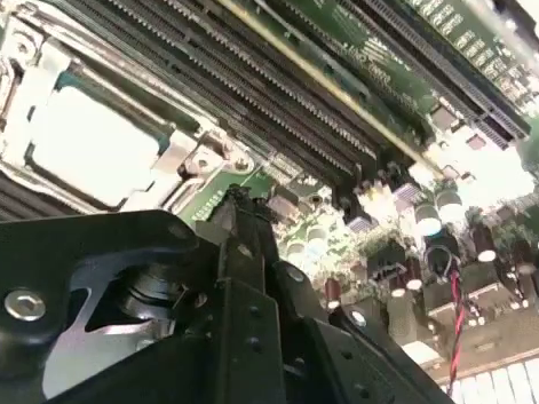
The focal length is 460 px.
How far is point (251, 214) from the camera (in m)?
0.143
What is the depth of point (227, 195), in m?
0.152
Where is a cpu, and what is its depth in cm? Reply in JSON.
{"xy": [93, 144], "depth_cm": 16.4}
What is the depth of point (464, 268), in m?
0.181
